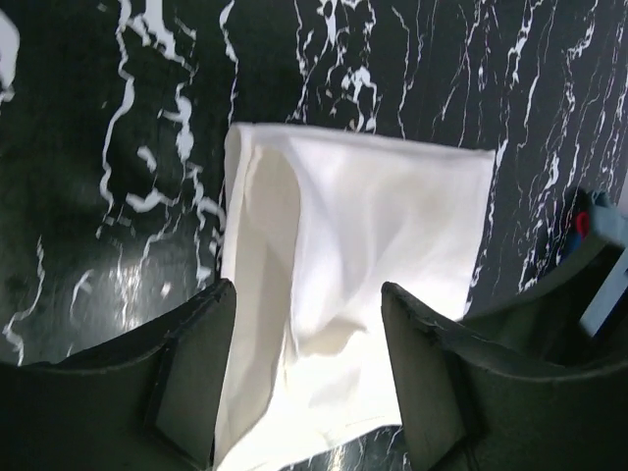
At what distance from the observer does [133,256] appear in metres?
0.188

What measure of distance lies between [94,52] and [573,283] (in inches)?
10.10

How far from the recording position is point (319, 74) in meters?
0.227

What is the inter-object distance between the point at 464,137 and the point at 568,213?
0.269 meters

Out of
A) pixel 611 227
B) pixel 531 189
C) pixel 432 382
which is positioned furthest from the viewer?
pixel 611 227

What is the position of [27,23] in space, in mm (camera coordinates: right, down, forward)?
(-110, -83, 146)

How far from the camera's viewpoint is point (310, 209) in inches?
7.44

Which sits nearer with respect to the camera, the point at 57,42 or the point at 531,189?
the point at 57,42

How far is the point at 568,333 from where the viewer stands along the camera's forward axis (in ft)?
0.694

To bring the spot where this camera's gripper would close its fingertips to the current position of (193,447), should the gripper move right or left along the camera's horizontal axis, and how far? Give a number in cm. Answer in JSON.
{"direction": "left", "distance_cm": 3.0}

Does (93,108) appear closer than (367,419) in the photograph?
Yes

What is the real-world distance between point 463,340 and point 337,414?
236 mm

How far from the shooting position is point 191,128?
19.0 centimetres

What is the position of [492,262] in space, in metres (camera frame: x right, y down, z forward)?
(0.187, 0.025, 0.402)

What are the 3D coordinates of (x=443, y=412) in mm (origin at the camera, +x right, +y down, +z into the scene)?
(27, 37, 81)

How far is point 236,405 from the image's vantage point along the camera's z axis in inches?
9.71

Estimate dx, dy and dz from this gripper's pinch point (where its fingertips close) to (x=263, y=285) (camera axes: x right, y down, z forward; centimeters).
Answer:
(-3.0, 0.9, 8.9)

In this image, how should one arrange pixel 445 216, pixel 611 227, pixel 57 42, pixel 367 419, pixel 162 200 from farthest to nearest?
pixel 611 227 > pixel 367 419 > pixel 445 216 > pixel 162 200 > pixel 57 42

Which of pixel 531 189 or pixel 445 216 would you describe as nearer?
pixel 445 216

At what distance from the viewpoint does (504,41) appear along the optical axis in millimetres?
328

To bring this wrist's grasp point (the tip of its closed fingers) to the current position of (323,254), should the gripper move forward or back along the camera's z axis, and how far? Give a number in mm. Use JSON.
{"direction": "forward", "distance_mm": 55}

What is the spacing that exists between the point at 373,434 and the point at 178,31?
345mm

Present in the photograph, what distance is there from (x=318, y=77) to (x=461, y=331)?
182 mm

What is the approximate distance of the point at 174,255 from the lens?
20.0cm

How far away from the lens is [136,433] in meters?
0.068

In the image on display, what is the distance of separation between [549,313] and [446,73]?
19.1cm

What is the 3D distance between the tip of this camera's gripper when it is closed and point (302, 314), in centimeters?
6.0
